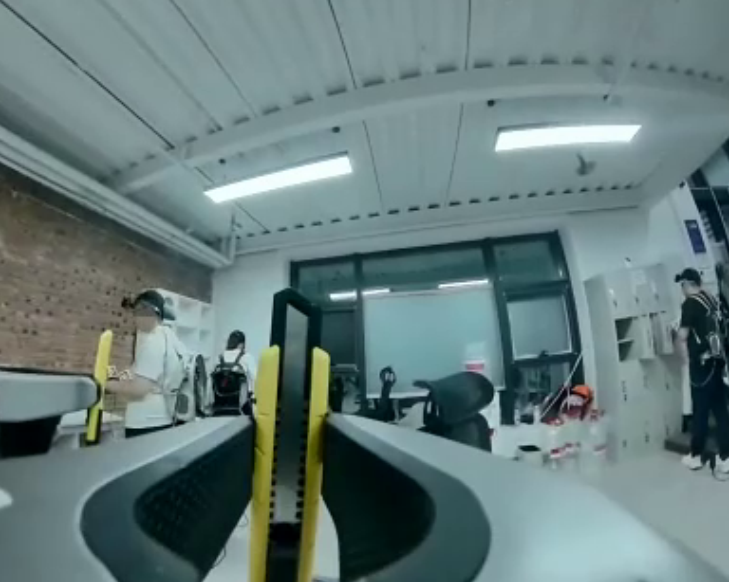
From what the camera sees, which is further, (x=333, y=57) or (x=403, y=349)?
(x=403, y=349)

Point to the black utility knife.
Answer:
(291, 323)

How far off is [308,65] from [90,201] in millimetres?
2084

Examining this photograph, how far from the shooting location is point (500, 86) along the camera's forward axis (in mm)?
1479

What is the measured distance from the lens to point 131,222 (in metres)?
2.13

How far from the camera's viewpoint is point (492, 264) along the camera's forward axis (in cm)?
352.3

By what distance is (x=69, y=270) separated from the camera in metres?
1.58

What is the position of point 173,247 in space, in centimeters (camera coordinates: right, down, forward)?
(-220.9, -50.9, 282.9)

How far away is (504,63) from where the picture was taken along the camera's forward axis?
1.49 metres

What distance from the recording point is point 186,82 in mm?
1287

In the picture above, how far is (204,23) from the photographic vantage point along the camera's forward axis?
0.98 metres

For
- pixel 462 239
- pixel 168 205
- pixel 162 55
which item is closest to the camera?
pixel 162 55

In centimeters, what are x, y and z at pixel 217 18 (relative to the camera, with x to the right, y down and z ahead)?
(-66.2, -141.6, 97.1)

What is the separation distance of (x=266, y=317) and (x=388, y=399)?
5.916 ft

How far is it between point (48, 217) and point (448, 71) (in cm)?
317.5

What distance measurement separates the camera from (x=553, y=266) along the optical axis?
3.44 metres

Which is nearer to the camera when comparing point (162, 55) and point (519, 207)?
point (162, 55)

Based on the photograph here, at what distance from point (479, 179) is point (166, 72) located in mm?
2822
